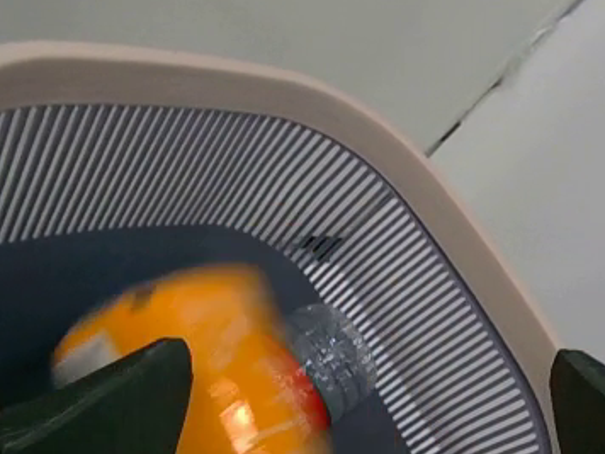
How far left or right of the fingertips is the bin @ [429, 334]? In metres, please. right by 0.024 m
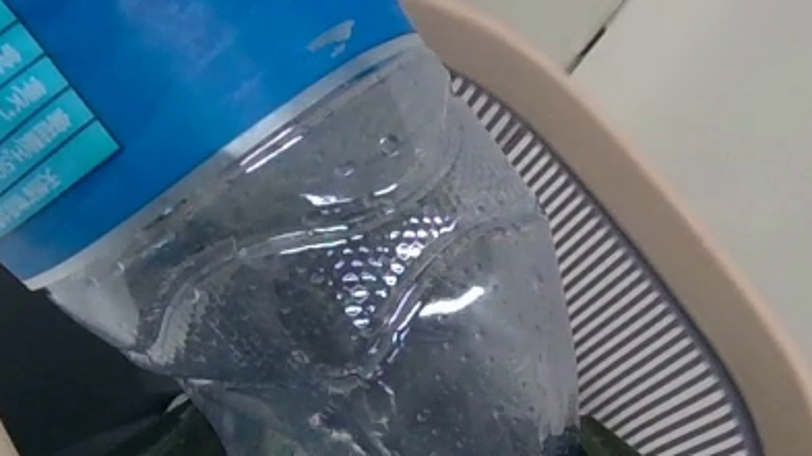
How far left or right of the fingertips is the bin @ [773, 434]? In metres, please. right by 0.125 m
